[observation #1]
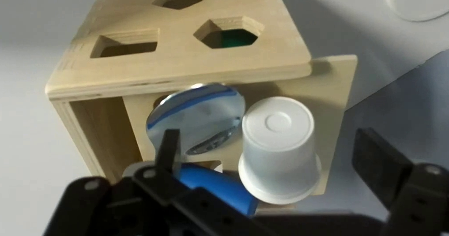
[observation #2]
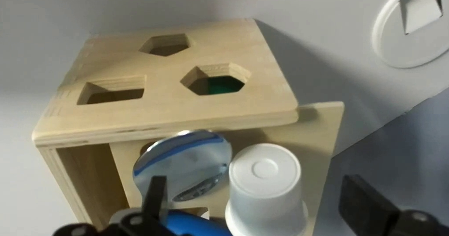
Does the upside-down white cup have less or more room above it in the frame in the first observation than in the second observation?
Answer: less
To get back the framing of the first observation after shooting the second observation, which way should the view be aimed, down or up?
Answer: down
